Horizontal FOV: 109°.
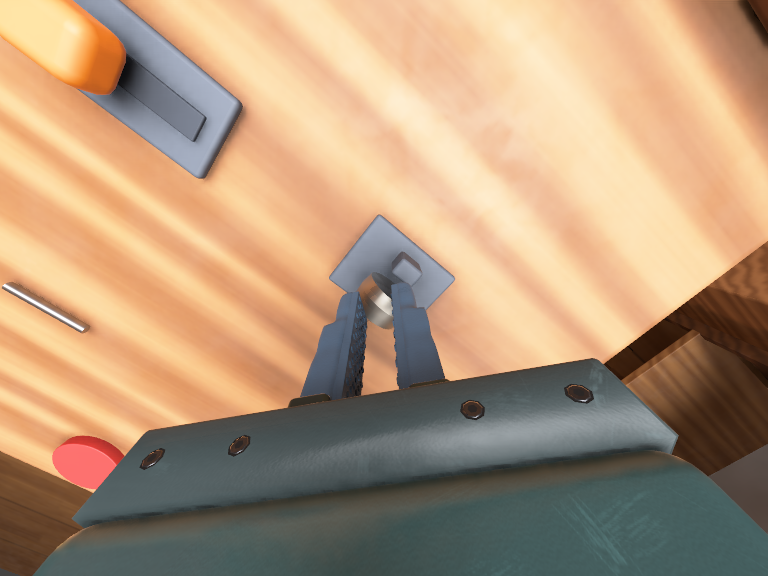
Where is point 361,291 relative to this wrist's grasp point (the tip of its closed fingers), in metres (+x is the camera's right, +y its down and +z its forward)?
(-0.010, -0.006, 0.007)

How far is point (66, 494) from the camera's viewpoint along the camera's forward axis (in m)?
1.847

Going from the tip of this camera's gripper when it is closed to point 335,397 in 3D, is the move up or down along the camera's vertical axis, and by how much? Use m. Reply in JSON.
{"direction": "down", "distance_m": 0.025}

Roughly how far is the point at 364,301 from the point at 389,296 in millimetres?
15

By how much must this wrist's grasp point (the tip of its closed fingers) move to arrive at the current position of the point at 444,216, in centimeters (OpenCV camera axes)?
(4.2, -5.4, 2.4)

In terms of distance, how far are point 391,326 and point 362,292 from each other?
2.7 cm

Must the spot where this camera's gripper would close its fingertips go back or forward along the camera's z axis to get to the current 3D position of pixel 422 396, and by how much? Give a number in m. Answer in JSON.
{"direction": "back", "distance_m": 0.091}

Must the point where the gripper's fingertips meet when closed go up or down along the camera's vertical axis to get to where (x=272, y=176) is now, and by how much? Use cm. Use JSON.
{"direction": "up", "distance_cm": 7.8}

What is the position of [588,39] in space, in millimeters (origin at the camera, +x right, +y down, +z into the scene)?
(107, -130, 144)

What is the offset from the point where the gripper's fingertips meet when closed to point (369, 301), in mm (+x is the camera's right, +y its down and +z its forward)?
(-5, -1, 2)

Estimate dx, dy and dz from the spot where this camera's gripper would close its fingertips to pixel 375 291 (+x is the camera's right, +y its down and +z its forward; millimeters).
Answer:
(-2, -6, 1)

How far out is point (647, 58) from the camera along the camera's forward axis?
14.6 centimetres

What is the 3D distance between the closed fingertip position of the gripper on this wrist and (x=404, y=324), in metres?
0.045

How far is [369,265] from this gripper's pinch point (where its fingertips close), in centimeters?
3.9

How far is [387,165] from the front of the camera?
0.547ft

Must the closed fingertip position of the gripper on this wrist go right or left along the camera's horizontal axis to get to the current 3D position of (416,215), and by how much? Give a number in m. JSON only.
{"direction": "right", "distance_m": 0.024}

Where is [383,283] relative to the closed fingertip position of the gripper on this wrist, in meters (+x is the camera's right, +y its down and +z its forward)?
(0.003, -0.011, 0.013)

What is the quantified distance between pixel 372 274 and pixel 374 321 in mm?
28

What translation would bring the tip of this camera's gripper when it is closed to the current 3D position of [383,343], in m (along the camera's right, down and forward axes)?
(0.003, 0.034, 0.058)

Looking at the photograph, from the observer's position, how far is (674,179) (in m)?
0.166
